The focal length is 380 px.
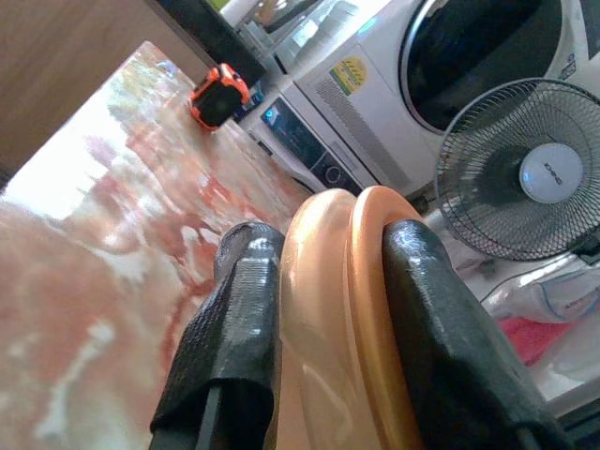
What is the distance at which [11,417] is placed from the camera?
0.540 feet

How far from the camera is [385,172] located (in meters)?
1.012

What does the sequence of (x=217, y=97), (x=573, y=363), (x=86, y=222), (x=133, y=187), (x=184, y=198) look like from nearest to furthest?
1. (x=86, y=222)
2. (x=133, y=187)
3. (x=184, y=198)
4. (x=217, y=97)
5. (x=573, y=363)

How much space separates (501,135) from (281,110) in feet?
1.541

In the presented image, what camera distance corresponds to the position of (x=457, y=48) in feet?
2.866

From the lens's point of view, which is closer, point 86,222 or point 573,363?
point 86,222

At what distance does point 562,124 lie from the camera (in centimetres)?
62.4

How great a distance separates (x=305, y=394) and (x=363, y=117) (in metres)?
0.912

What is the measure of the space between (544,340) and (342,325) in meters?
1.007

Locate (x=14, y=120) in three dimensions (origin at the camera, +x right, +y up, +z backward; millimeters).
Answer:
(-661, 235, -864)

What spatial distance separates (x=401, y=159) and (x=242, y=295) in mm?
985

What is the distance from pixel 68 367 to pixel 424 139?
0.936 metres

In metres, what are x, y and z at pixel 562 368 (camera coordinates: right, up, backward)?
(0.583, -0.329, -0.851)

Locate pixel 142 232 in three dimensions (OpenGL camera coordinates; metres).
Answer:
(-0.131, -0.007, -0.308)

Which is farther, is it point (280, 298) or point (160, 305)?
point (160, 305)

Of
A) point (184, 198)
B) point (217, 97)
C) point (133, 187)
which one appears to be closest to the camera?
point (133, 187)

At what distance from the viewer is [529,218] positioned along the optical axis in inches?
25.72

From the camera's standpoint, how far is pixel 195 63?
838 millimetres

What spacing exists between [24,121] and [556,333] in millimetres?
1316

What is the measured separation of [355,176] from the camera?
100.4 cm

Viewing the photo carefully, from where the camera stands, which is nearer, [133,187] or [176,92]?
[133,187]

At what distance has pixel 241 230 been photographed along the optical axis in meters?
0.100

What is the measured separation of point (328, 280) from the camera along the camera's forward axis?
7.5cm
